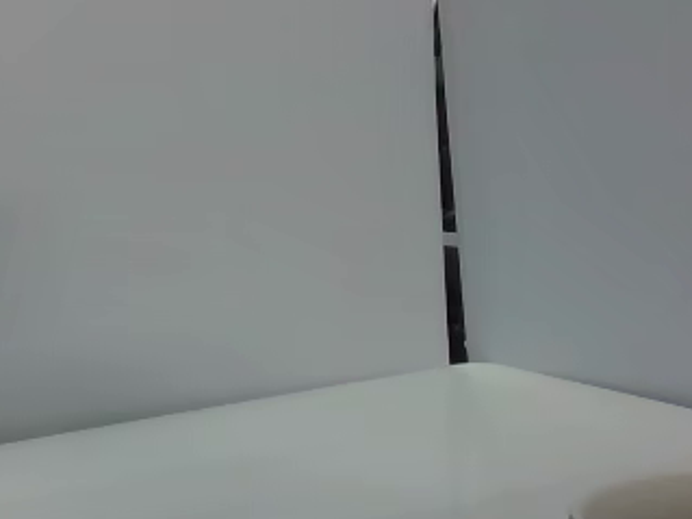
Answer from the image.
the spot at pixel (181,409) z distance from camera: 889 millimetres
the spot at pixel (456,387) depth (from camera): 921 millimetres
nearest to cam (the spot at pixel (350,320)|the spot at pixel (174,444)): the spot at pixel (174,444)
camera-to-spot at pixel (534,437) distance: 771 millimetres
